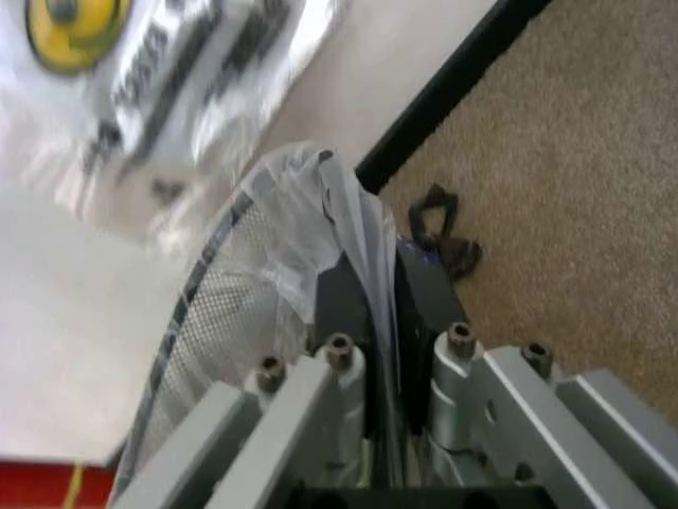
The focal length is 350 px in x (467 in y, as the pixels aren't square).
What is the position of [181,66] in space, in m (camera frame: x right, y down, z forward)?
(-0.144, -0.134, 0.319)

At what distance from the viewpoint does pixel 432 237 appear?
42.7 cm

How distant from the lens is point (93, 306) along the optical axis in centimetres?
51.3

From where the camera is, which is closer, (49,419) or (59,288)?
(59,288)

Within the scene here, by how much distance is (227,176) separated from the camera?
0.373 metres

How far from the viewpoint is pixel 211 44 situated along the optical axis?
32.0 centimetres

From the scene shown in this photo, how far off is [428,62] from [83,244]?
474 mm

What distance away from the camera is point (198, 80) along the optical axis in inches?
12.96

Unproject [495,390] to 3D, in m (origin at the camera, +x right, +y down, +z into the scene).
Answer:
(0.033, 0.021, 0.071)

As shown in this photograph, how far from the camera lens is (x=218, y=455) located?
0.067 metres

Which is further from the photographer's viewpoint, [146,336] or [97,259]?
[146,336]

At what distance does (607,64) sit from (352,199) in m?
0.365

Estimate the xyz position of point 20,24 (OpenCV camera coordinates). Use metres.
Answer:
(-0.249, -0.137, 0.269)

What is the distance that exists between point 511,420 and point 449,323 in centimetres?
2.6

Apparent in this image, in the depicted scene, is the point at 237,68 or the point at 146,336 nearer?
the point at 237,68

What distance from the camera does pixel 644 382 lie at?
261 mm

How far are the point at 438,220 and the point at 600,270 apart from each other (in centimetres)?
17.4

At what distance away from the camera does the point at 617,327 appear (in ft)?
0.918

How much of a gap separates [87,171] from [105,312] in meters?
0.258

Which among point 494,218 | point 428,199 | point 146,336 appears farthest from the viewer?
point 146,336

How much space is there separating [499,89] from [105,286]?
0.573 m

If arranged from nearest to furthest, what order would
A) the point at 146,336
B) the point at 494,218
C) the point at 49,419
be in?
the point at 494,218
the point at 146,336
the point at 49,419

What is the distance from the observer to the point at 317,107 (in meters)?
0.413
